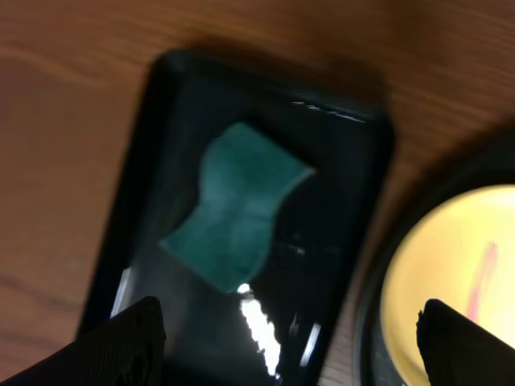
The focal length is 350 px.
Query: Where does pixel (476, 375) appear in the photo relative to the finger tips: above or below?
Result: In the photo, pixel (476, 375) is below the finger tips.
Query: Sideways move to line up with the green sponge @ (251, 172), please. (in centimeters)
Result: 2.9 centimeters left, roughly.
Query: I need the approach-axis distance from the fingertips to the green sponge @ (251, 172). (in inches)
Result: 6.7 inches ahead.
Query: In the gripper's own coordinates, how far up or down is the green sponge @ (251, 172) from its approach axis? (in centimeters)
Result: You'd move 2.8 centimeters down.
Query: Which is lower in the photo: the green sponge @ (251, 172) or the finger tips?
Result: The finger tips are lower in the photo.
